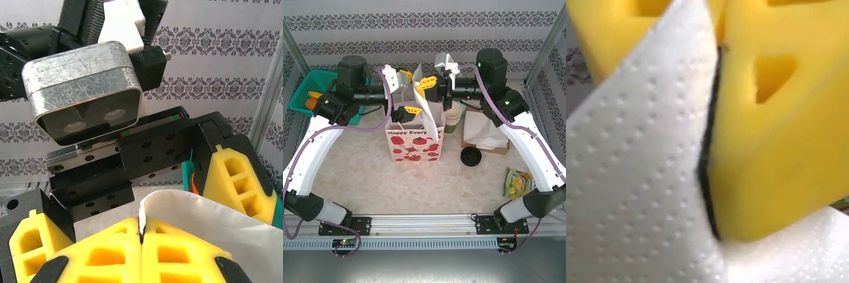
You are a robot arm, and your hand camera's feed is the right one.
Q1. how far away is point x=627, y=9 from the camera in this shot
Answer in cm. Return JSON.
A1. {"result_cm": 6.4}

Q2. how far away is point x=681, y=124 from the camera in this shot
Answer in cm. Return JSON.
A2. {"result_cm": 5.4}

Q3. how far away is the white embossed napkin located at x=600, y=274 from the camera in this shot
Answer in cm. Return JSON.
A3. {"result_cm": 7.1}

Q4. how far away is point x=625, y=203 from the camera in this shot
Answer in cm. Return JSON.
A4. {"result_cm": 6.1}

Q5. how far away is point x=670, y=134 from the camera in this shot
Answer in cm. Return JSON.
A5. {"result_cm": 5.5}

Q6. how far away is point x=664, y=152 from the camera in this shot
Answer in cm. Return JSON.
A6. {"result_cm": 5.6}

